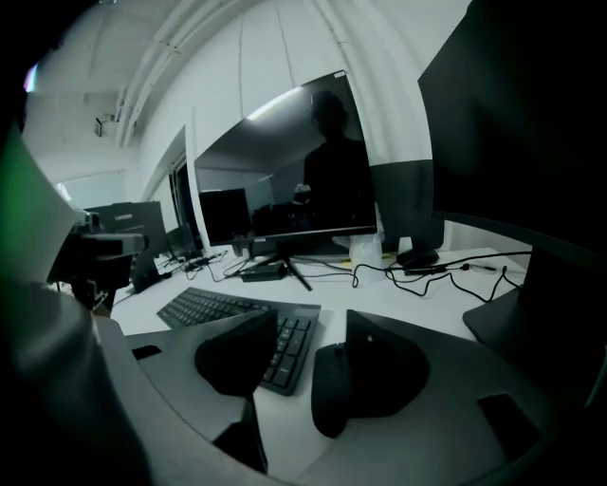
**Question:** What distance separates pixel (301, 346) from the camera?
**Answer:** About 15.4 centimeters.

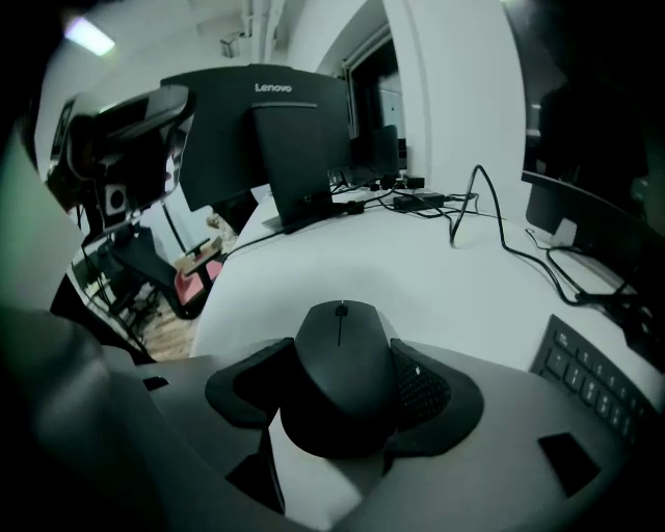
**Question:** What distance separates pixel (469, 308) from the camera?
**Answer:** About 11.7 centimeters.

